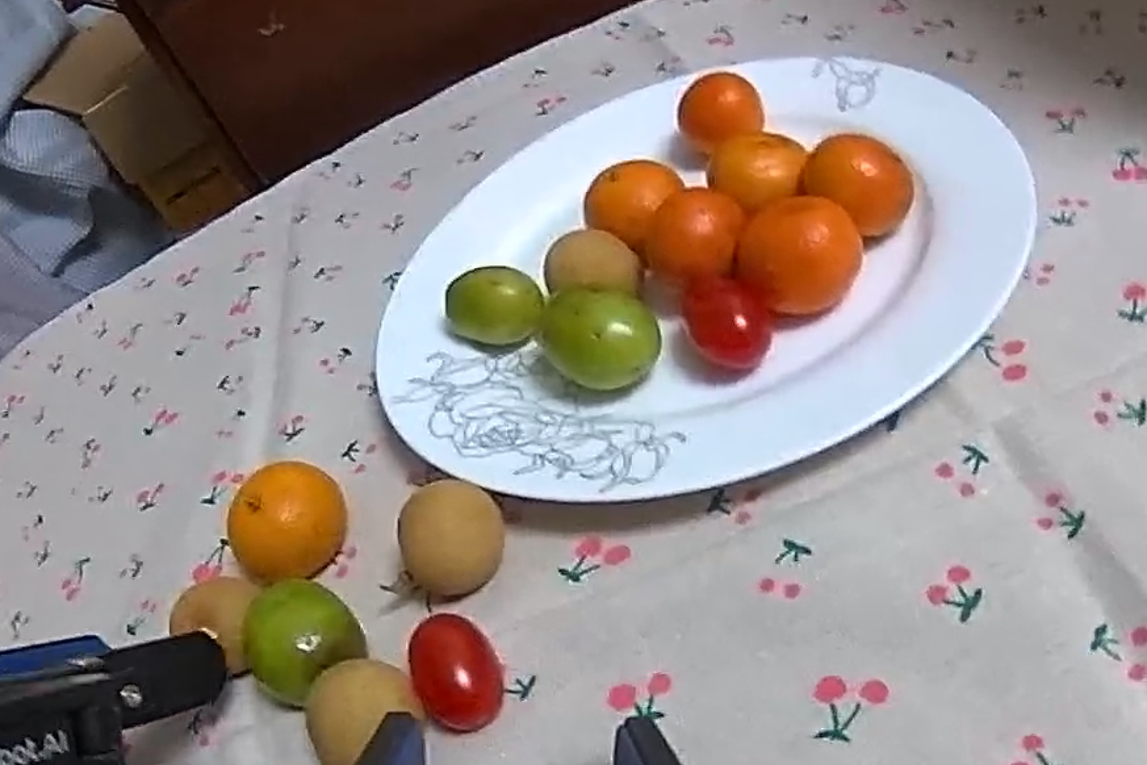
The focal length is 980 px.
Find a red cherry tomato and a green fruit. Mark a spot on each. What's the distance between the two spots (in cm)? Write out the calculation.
Red cherry tomato: pixel (457, 677), depth ≈ 20.8 cm
Green fruit: pixel (297, 630), depth ≈ 22.8 cm
Difference in the image plane ≈ 4.0 cm
Depth difference = 22.8 - 20.8 = 2.0 cm
Total distance = √(difference in the image plane² + depth difference²) = √(4.0² + 2.0²) = 4.5 cm
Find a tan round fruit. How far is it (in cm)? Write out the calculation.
Pixel: (347, 701)
Opposite edges: (310, 742), (403, 673)
Span in pixels = √((403 - 310)² + (742 - 673)²) = 116 px
Physical span ≈ 2.6 cm
Distance from the camera = focal length × physical span / span in pixels = 980 × 2.6 / 116 = 22.0 cm
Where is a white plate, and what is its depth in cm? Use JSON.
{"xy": [494, 422], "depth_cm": 26.3}
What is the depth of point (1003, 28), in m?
0.308
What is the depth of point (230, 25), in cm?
46.7
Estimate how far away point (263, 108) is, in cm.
50.6
